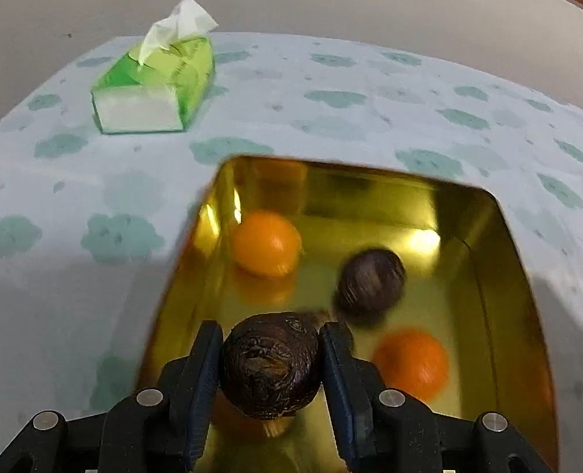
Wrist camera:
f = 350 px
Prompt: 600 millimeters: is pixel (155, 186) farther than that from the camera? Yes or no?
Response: no

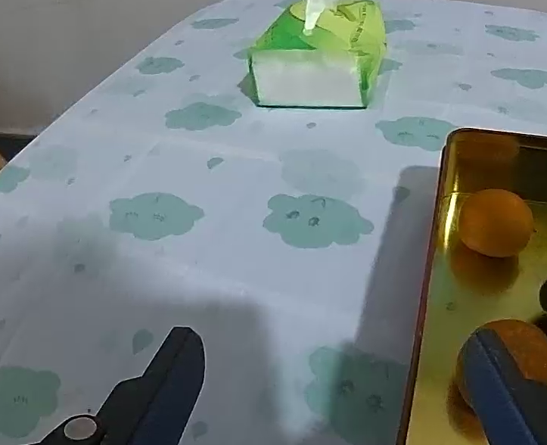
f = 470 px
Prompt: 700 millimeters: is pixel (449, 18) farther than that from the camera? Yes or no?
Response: no

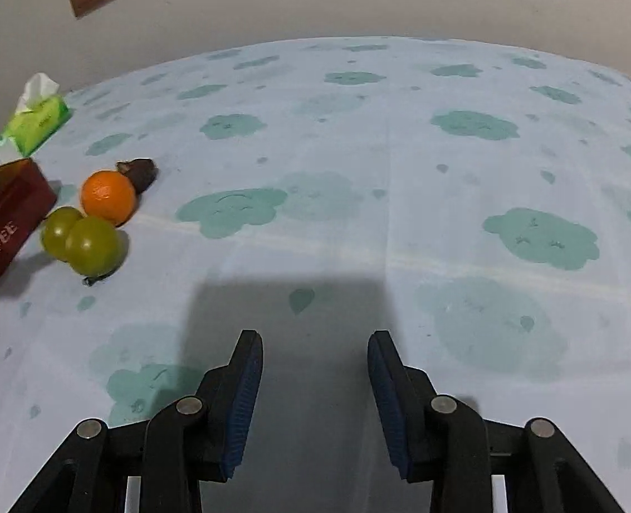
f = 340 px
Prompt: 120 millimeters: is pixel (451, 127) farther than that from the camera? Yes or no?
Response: yes

